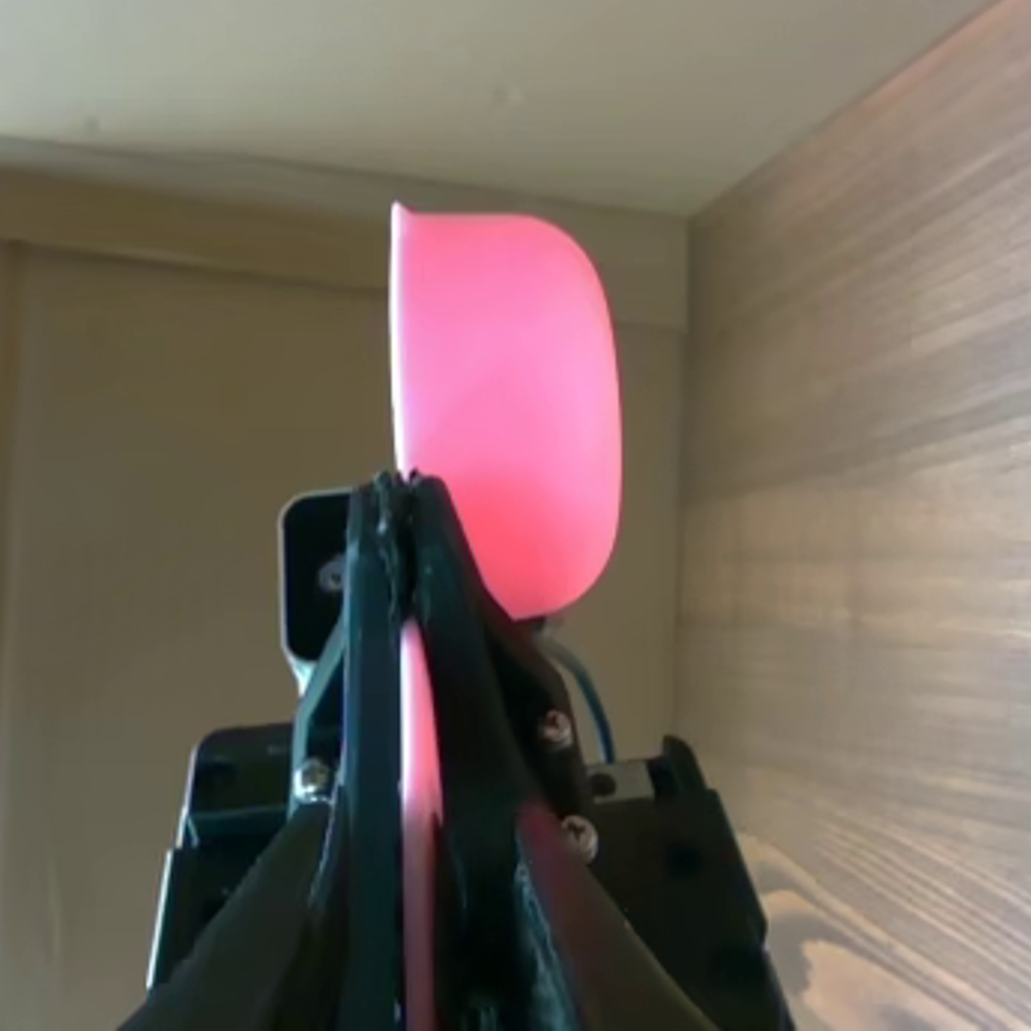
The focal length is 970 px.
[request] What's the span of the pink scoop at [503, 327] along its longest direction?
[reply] 0.061 m
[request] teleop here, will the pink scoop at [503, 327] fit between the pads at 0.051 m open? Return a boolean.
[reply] True
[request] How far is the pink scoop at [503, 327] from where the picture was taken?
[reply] 0.142 m
